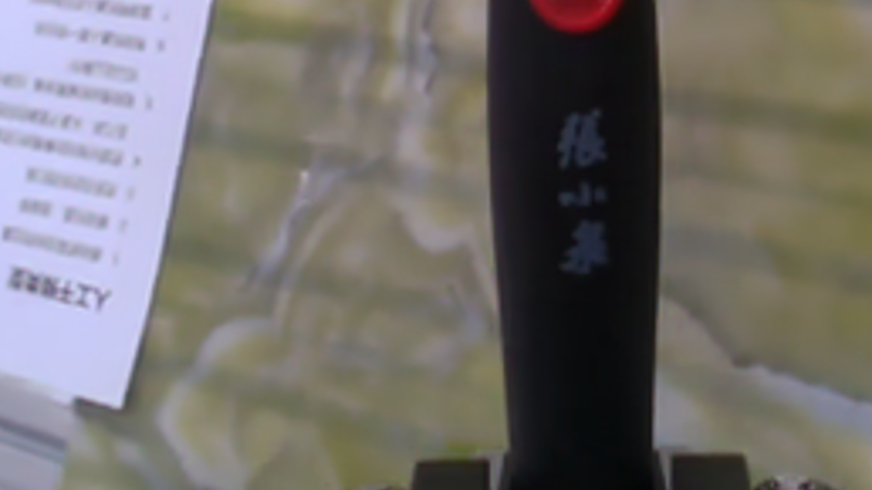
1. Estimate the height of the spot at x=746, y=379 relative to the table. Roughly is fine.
roughly 0 centimetres
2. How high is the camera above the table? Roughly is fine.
roughly 42 centimetres
